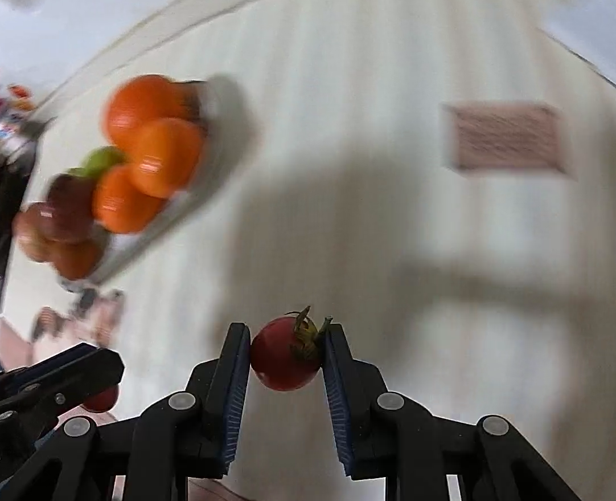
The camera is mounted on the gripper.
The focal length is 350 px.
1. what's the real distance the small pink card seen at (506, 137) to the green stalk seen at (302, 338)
I'd say 178 millimeters.
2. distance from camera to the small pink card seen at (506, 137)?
About 189 millimeters.
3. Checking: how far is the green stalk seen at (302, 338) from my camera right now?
That's 118 millimeters.
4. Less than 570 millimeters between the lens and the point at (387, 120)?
yes
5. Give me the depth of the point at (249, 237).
About 259 millimeters from the camera.
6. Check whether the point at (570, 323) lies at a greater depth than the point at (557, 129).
no
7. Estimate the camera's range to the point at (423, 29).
That's 235 millimeters.
